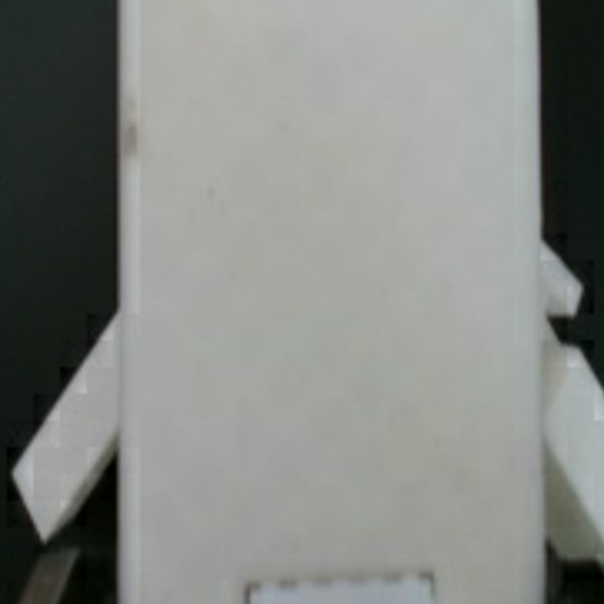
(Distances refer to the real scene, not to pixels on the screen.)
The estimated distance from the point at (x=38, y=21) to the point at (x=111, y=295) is 77 mm.
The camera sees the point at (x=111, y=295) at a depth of 240 mm.
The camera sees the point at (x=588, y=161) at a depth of 237 mm.
